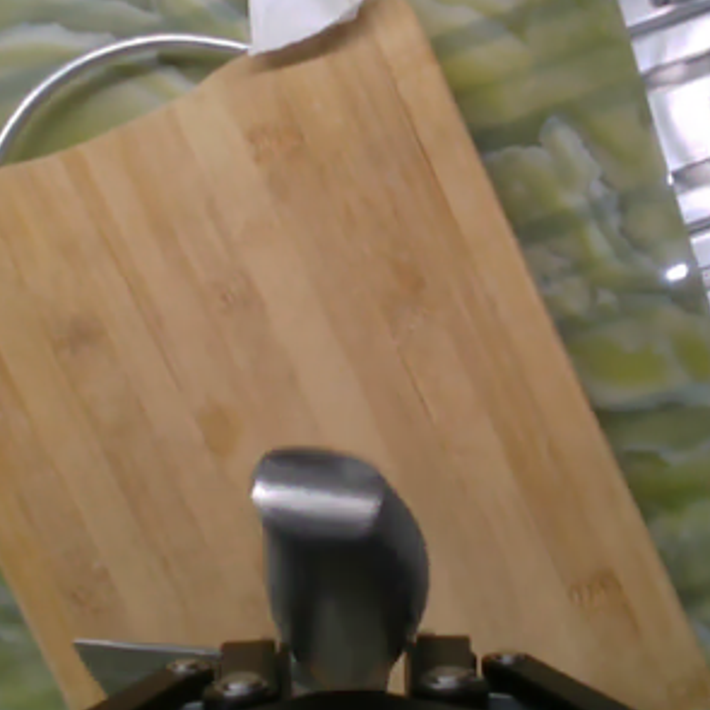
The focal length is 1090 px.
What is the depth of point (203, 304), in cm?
41.6
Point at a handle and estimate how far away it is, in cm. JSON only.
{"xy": [152, 42], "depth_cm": 41.6}
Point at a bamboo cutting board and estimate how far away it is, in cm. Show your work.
Pixel: (227, 287)
Endpoints: (16, 592), (560, 348)
Apparent size = sqrt((560 - 16)^2 + (592 - 348)^2) = 596 px
True size ≈ 23.3 cm
Depth = focal length * true size / apparent size = 1090 * 23.3 / 596 = 42.6 cm
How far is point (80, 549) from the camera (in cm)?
42.6
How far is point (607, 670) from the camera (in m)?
0.43
